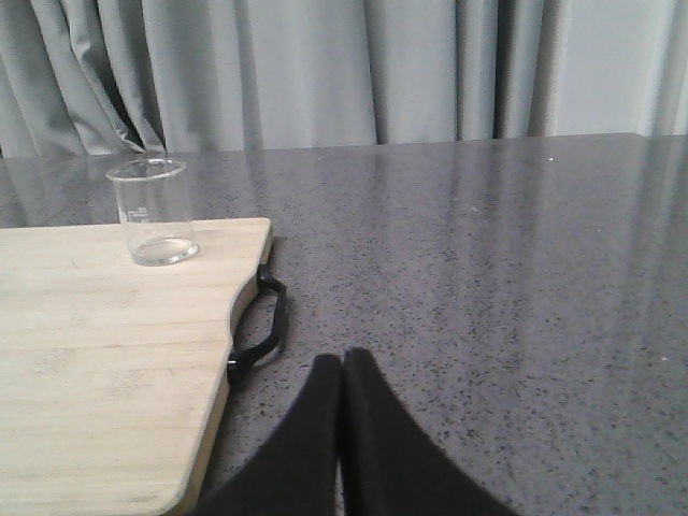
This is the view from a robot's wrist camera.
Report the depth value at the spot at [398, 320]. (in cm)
30.6 centimeters
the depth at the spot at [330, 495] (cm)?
6.5 centimeters
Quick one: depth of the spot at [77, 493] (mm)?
176 millimeters
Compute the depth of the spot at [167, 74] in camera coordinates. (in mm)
689 millimeters
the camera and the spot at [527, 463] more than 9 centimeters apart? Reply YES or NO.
YES
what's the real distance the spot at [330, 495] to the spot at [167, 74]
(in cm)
71.3 centimeters
